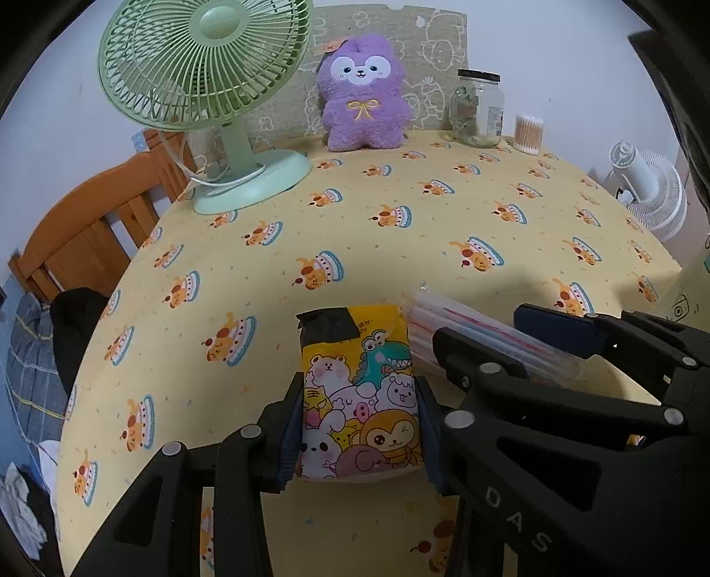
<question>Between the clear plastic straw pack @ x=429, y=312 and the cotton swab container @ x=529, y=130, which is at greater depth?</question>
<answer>the cotton swab container</answer>
